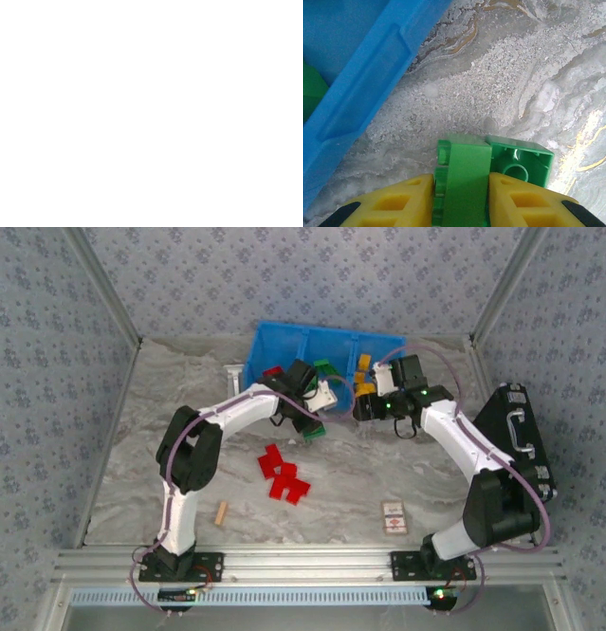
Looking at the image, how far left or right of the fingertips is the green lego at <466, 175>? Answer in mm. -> right by 3 millimetres
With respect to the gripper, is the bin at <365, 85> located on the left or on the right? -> left
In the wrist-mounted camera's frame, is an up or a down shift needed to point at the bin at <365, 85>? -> up
